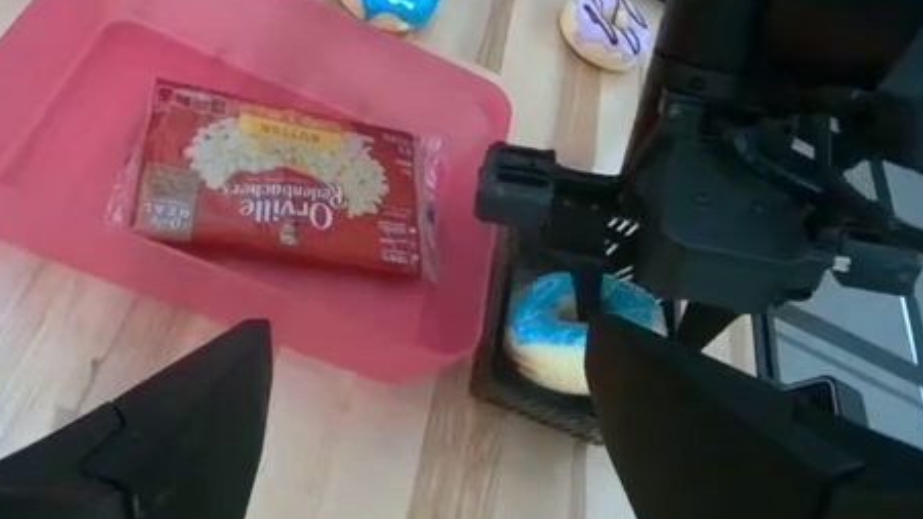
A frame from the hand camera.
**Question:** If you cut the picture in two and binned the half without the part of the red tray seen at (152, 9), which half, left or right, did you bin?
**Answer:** right

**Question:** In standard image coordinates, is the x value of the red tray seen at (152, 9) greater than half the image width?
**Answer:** no

